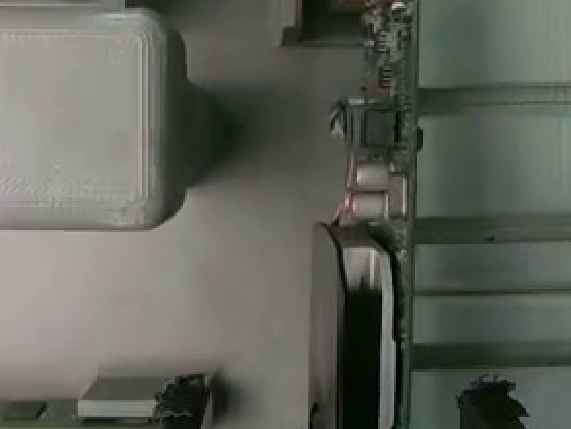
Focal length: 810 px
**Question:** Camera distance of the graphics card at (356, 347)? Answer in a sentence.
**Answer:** From the viewpoint of this photo, the graphics card at (356, 347) is 0.172 m away.

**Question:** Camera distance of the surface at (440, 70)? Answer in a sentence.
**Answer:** From the viewpoint of this photo, the surface at (440, 70) is 0.246 m away.

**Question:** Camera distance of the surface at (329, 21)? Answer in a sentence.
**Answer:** From the viewpoint of this photo, the surface at (329, 21) is 0.220 m away.

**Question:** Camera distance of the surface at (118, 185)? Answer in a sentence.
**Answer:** From the viewpoint of this photo, the surface at (118, 185) is 0.103 m away.

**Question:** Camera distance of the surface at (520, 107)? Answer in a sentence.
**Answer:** From the viewpoint of this photo, the surface at (520, 107) is 0.246 m away.

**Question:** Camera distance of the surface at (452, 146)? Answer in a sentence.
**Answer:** From the viewpoint of this photo, the surface at (452, 146) is 0.248 m away.

